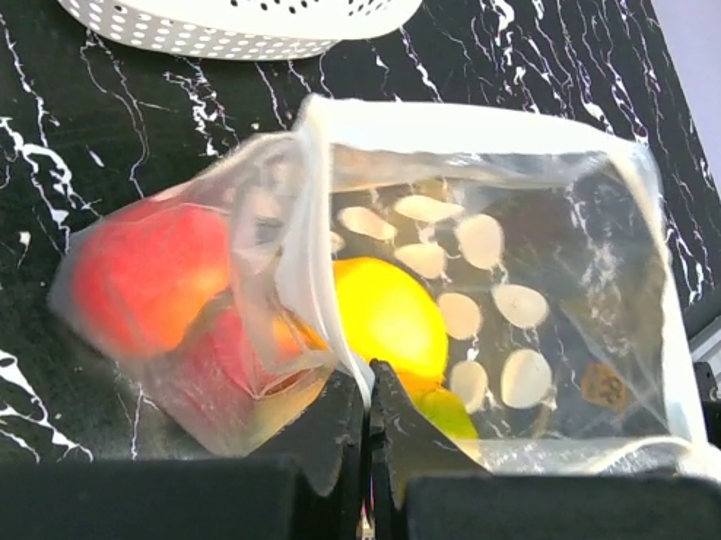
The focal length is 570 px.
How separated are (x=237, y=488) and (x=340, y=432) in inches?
2.47

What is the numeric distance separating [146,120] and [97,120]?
0.028m

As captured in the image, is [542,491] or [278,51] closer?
[542,491]

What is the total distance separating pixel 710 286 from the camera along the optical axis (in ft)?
2.073

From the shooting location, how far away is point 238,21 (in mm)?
296

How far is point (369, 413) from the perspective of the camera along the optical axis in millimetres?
110

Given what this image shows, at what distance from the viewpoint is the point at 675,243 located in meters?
0.608

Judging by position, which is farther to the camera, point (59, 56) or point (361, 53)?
point (361, 53)

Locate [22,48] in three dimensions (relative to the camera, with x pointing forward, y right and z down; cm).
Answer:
(32.4, -18.7, -12.2)

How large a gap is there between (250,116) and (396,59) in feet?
0.459

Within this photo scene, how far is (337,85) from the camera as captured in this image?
0.424m

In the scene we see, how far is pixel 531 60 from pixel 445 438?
52.2 cm

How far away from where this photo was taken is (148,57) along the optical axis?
358mm

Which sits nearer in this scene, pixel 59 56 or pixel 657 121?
pixel 59 56

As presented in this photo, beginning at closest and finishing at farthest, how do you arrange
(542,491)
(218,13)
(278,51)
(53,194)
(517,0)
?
(542,491), (218,13), (53,194), (278,51), (517,0)

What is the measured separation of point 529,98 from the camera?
1.732 ft

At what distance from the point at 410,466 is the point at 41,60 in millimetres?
342

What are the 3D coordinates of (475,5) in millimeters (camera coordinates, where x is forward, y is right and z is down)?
(513, 102, -236)

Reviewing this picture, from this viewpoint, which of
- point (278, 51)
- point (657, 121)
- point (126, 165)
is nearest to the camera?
point (126, 165)

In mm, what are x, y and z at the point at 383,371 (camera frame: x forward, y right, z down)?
(136, 5, 24)

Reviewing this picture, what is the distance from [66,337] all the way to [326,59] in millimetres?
259

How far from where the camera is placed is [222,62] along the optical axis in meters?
0.382

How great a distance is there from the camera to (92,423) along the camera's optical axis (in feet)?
1.005
